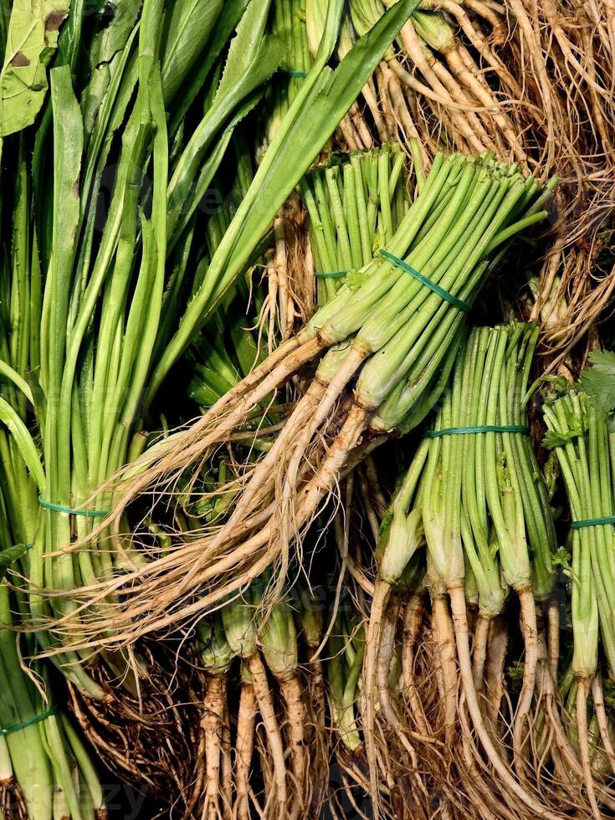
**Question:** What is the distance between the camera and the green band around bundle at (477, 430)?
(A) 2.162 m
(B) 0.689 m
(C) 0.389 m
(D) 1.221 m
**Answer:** C

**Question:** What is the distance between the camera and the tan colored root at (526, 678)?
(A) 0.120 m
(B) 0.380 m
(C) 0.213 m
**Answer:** B

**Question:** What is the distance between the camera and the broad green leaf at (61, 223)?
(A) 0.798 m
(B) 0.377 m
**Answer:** B

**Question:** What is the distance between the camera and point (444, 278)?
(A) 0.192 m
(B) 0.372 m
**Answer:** B

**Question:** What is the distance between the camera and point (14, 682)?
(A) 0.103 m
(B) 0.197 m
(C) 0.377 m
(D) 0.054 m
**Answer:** C

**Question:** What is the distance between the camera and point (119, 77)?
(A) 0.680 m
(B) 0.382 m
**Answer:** B

